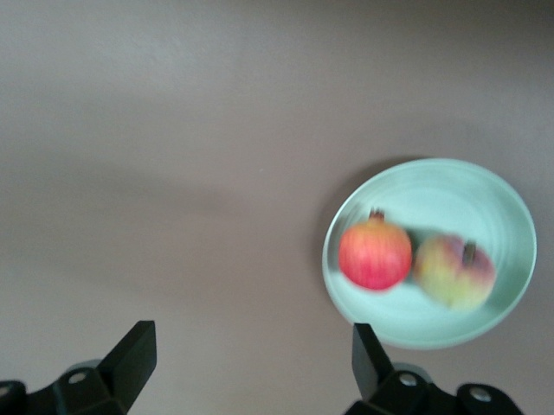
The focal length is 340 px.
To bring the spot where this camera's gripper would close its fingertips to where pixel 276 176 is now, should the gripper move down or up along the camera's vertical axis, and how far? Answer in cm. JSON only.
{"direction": "up", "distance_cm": 9.7}

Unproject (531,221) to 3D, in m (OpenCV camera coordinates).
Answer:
(0.263, 0.013, 0.345)

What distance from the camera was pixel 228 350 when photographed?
1.552 feet

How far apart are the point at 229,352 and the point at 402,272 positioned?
277 millimetres

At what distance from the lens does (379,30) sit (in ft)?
1.111

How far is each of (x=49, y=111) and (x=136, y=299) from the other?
0.269m

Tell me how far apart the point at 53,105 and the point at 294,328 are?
416 millimetres

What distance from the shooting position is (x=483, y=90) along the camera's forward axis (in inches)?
13.42

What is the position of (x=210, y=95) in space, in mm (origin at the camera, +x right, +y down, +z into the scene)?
(-77, -128, 378)

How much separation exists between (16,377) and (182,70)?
0.563 m

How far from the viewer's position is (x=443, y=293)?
0.333 m

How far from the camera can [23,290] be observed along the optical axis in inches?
19.37

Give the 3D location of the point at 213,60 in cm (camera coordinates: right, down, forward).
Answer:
(-7.3, -16.3, 36.8)

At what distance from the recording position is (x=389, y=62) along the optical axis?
1.134 ft

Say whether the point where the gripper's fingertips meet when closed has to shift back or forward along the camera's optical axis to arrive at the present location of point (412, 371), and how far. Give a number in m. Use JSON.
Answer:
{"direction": "back", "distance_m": 0.057}

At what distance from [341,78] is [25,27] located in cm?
36.7

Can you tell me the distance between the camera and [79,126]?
0.409 metres

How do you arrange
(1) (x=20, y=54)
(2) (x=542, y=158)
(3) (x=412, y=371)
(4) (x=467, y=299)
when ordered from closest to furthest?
1. (3) (x=412, y=371)
2. (4) (x=467, y=299)
3. (2) (x=542, y=158)
4. (1) (x=20, y=54)

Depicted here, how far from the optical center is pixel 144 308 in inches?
18.59

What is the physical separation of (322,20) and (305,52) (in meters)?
0.035

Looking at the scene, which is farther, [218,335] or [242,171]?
[218,335]

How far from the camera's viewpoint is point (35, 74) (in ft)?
1.306

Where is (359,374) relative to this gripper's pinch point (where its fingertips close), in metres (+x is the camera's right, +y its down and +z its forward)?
(0.043, 0.007, -0.030)

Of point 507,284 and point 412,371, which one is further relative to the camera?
point 507,284

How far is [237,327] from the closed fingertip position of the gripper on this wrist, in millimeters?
317

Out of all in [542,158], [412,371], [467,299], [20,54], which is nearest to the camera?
[412,371]

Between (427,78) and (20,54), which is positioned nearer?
(427,78)
